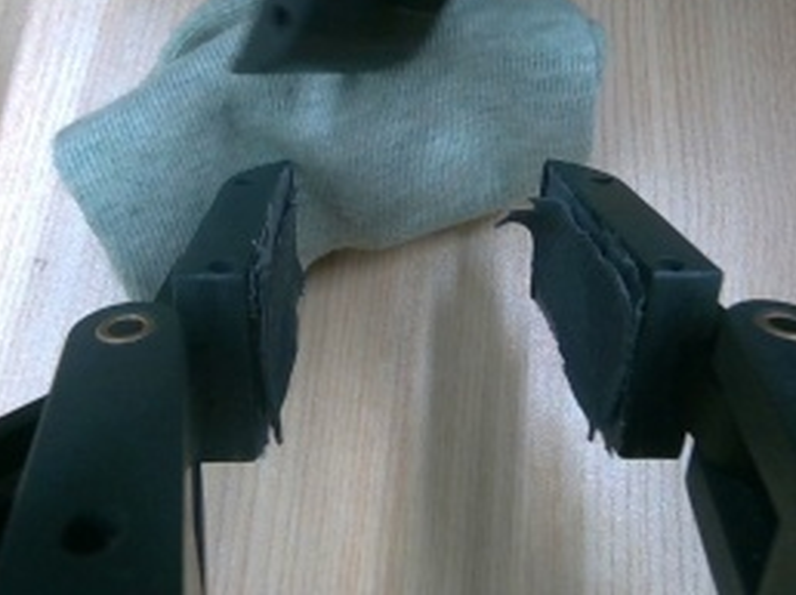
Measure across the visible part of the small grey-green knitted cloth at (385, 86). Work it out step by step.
Physical size ≈ 8.3 cm
Edges: (58, 156), (604, 40)
Size in pixels = √((604 − 58)² + (156 − 40)²) = 558 px
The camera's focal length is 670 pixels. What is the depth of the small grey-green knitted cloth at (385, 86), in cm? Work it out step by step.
Distance from the camera = focal length × physical size / size in pixels = 670 × 8.3 / 558 = 10.0 cm
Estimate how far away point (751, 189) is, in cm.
13.3
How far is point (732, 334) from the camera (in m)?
0.07
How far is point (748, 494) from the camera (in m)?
0.07
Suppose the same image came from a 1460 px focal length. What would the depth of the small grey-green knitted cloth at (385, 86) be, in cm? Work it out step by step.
Distance from the camera = focal length × physical size / size in pixels = 1460 × 8.3 / 558 = 21.7 cm
